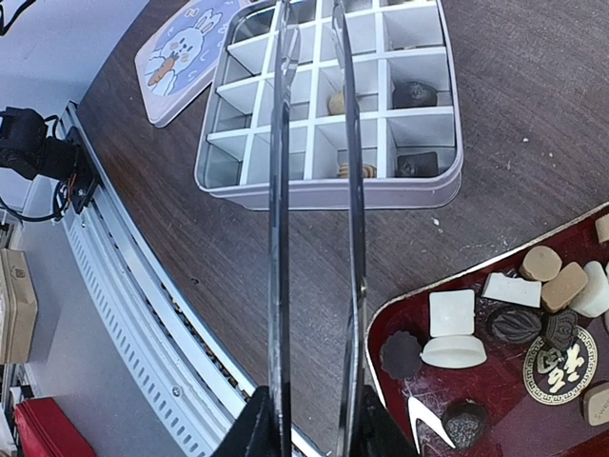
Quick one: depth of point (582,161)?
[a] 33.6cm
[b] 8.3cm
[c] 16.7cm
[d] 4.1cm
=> [c]
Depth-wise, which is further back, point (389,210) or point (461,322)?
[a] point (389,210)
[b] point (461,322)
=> [a]
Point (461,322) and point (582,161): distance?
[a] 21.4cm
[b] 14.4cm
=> [b]
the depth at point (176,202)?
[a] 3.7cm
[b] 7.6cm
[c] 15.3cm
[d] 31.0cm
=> [d]
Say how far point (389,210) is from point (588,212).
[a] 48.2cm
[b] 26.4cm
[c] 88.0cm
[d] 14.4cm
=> [d]
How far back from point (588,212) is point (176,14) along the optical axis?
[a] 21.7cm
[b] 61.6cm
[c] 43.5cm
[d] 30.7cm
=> [a]
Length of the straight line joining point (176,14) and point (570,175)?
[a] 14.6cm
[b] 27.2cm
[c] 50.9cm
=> [c]
